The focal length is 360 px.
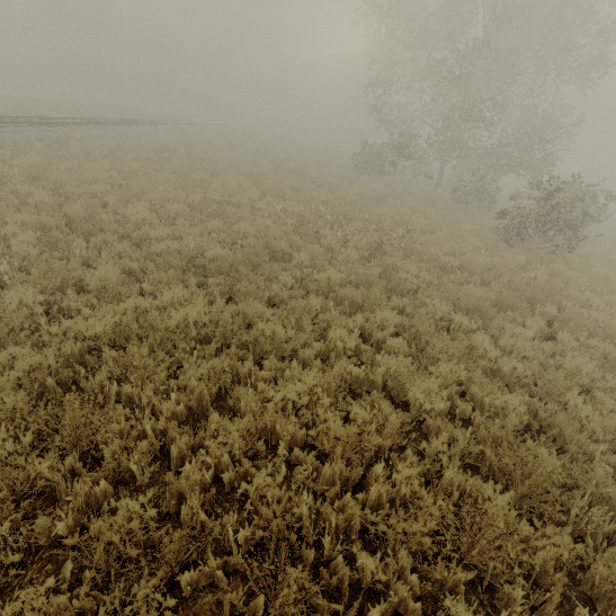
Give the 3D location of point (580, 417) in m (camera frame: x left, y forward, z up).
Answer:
(-4.06, 5.31, -1.62)

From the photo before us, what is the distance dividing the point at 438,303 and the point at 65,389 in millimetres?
6408

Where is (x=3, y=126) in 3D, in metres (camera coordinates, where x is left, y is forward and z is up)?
(14.25, 17.05, 8.54)

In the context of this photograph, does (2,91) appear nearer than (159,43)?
Yes

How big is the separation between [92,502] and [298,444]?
2106 mm

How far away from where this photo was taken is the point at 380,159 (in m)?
26.8

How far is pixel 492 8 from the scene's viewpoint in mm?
20893

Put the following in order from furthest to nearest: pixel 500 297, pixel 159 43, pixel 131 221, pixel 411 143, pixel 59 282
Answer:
pixel 159 43 > pixel 411 143 > pixel 131 221 > pixel 500 297 > pixel 59 282

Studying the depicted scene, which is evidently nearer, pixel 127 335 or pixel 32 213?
pixel 127 335

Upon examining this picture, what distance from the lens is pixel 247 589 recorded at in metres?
3.08

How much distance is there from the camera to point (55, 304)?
5812mm

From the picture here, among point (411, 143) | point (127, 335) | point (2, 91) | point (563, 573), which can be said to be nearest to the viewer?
point (563, 573)

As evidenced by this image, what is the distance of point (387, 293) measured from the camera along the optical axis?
26.8 ft

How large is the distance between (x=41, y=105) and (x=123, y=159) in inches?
1003

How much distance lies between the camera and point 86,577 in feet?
9.29

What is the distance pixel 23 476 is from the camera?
3.31m

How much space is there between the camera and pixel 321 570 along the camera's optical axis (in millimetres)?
3130

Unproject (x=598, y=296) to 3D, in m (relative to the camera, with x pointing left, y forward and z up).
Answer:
(-7.86, 9.54, 0.31)

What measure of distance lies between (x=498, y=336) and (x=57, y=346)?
7690 mm

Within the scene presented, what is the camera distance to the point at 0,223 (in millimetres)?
7956

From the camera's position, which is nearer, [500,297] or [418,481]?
[418,481]

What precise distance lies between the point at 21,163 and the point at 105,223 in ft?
22.9
